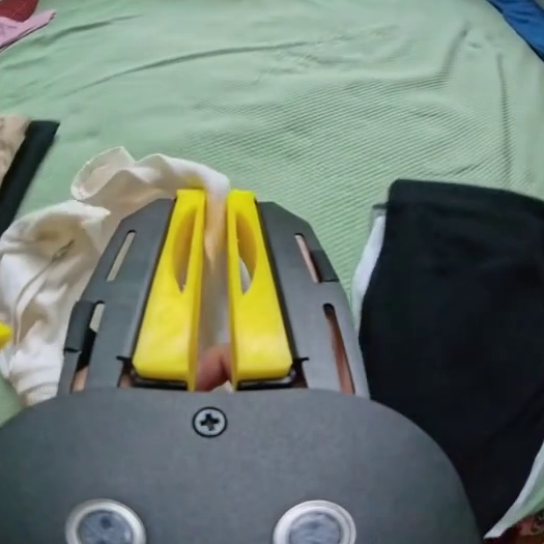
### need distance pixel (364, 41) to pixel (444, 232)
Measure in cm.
~57.1 cm.

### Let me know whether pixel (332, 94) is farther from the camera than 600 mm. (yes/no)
No.

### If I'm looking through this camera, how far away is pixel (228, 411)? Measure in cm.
~5.5 cm.

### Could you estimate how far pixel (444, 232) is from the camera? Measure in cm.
~30.6 cm.

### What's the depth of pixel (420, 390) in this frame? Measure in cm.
~26.8 cm.

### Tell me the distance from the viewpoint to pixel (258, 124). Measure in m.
~0.448 m.

